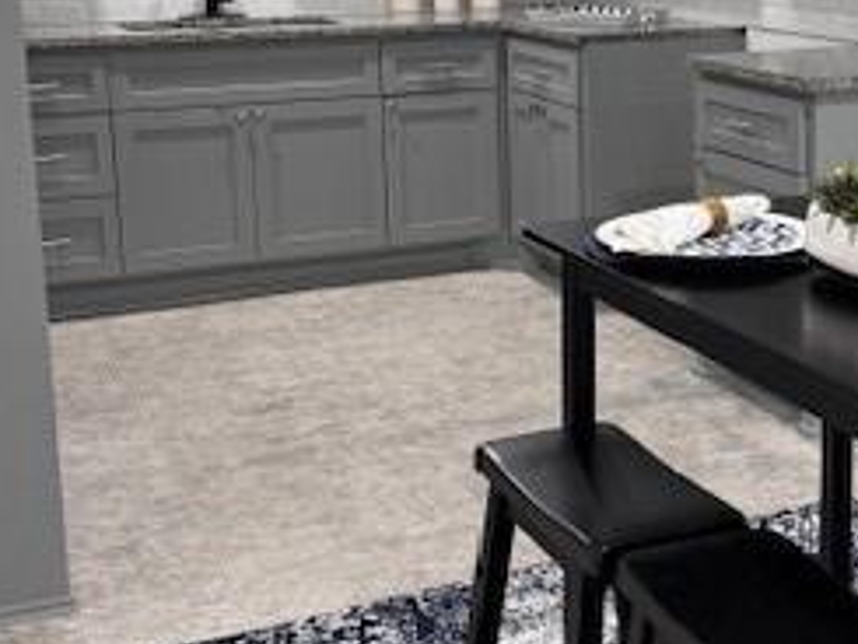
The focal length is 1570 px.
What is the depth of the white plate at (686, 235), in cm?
228.9
